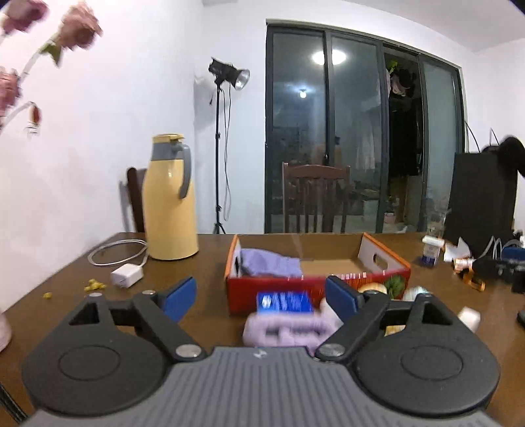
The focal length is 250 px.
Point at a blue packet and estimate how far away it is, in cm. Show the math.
Pixel: (284, 302)
Edges: (256, 302), (310, 302)
Span in the image = 310 − 256 = 54 px
Actual span ≈ 7.2 cm
Depth = focal length × actual span ÷ span in the image = 250 × 7.2 ÷ 54 = 33.3 cm
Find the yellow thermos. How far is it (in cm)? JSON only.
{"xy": [169, 197], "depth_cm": 53.5}
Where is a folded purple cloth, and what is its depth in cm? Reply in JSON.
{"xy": [271, 266], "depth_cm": 50.0}
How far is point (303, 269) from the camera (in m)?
0.535
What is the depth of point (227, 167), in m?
1.965
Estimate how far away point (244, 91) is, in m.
1.831
